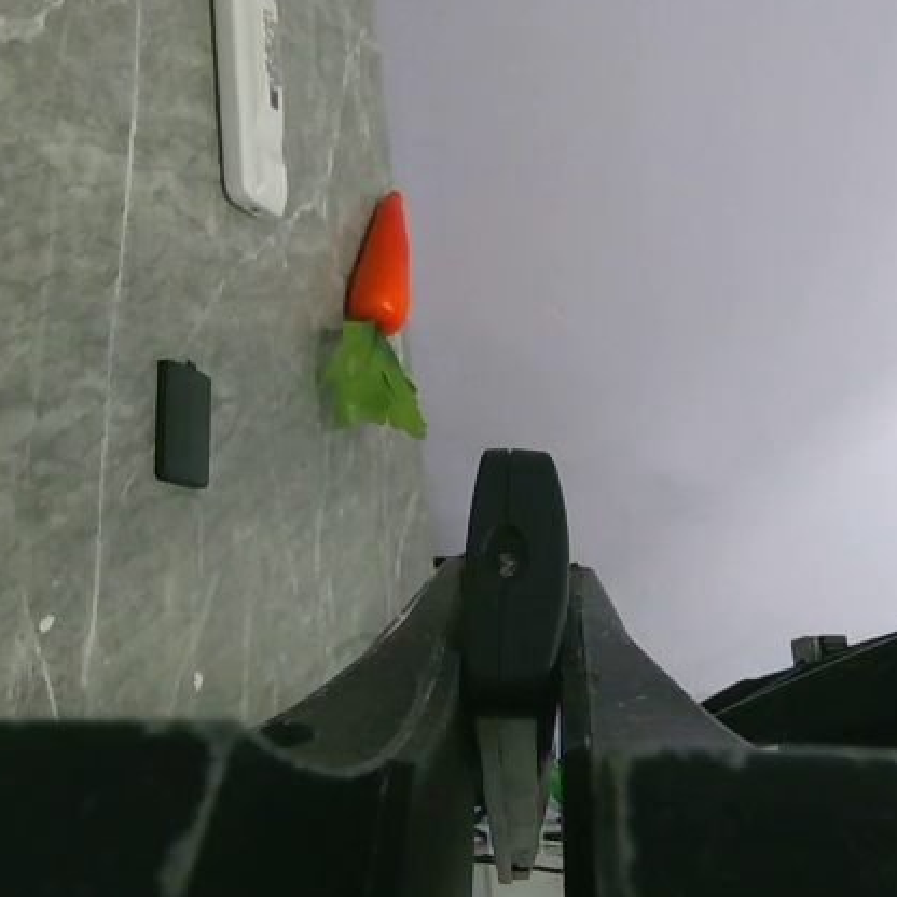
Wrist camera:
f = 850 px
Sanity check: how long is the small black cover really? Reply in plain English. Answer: It measures roughly 0.058 metres.
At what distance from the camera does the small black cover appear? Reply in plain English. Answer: About 0.397 metres.
